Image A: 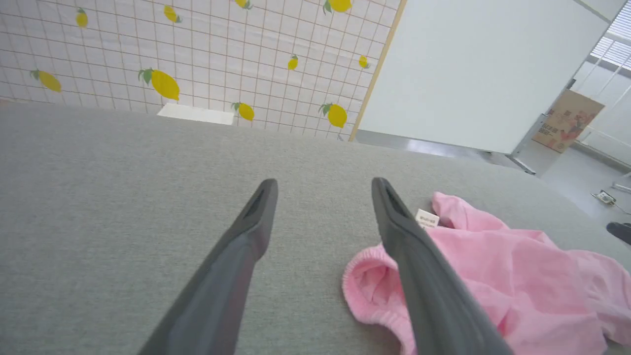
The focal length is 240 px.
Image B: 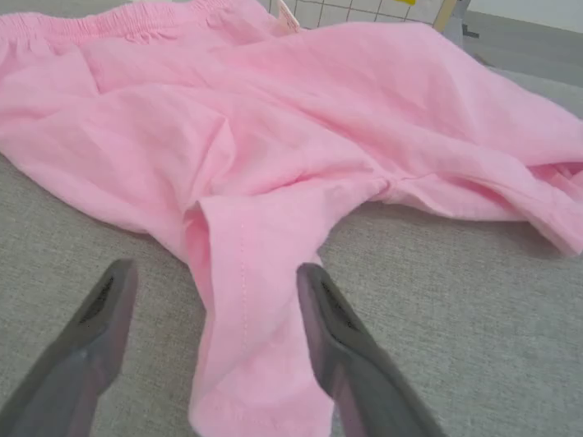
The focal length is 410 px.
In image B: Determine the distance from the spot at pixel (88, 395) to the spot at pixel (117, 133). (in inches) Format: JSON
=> {"estimate_in": 5.8}
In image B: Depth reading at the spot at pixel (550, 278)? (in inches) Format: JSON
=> {"estimate_in": 8.4}
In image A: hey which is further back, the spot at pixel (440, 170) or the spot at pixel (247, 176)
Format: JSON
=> {"estimate": "spot at pixel (440, 170)"}
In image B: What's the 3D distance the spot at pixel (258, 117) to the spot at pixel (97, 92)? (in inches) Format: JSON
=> {"estimate_in": 3.7}
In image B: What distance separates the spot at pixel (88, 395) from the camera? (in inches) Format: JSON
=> {"estimate_in": 2.8}
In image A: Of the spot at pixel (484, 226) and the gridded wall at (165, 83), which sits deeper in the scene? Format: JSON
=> {"estimate": "gridded wall at (165, 83)"}
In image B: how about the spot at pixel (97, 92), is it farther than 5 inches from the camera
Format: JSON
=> {"estimate": true}
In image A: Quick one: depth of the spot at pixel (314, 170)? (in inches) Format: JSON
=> {"estimate_in": 12.4}
